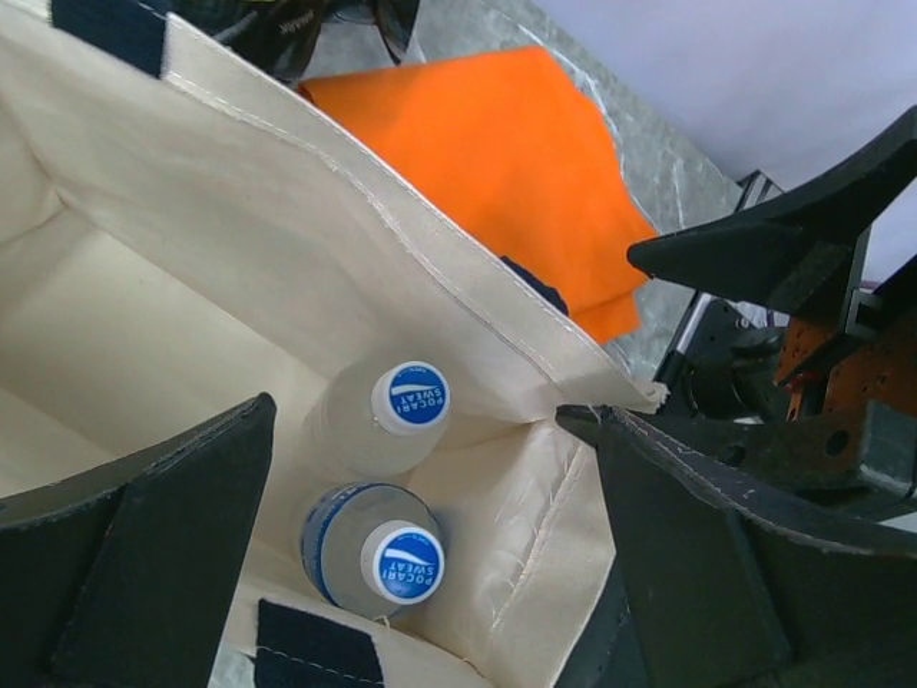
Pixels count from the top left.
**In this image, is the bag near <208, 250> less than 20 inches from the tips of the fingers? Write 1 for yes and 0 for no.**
1

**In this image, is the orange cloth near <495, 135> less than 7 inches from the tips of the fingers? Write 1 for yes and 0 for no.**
0

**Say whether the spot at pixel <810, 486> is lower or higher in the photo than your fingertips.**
lower

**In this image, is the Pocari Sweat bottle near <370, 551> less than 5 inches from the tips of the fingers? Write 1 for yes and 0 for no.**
1

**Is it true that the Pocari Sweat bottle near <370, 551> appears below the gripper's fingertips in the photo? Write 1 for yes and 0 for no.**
1

